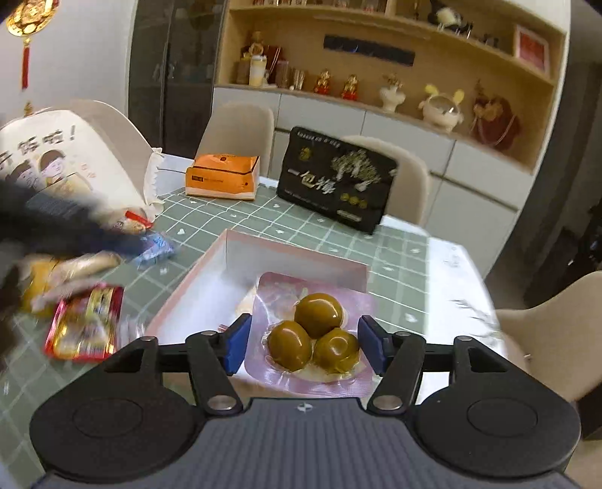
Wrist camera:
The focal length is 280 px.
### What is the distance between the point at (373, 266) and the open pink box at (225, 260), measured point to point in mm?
240 mm

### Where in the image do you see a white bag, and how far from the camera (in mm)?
(75, 161), 353 mm

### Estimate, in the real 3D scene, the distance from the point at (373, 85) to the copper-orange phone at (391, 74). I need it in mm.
no copper-orange phone in this image

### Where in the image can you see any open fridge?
not found

